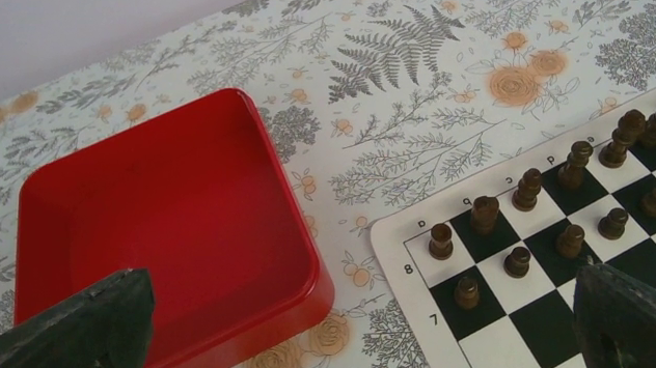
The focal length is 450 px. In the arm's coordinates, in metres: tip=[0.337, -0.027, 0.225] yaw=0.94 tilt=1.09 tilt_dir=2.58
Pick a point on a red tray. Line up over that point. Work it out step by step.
Red tray: at (170, 215)
Where the gripper would land: below the picture
Offset right in the picture ~ -0.185 m
Offset up in the picture ~ 0.133 m
Picture right, in the arm's axes = (cos(yaw), sin(yaw)) = (cos(0.94), sin(0.94)) = (0.590, 0.808)
Picture up, in the arm's axes = (-sin(yaw), cos(yaw)) = (-0.808, 0.590)
Move = offset right * picture right + offset up * picture up = -0.185 * (0.590, 0.808) + 0.133 * (-0.808, 0.590) = (-0.217, -0.071) m
Goal = tip + move = (0.337, -0.027) + (-0.217, -0.071) = (0.120, -0.098) m
Length of the move = sqrt((-0.217)**2 + (-0.071)**2) = 0.228 m
Lined up already (within 0.02 m)? 0.228 >= 0.02, so no
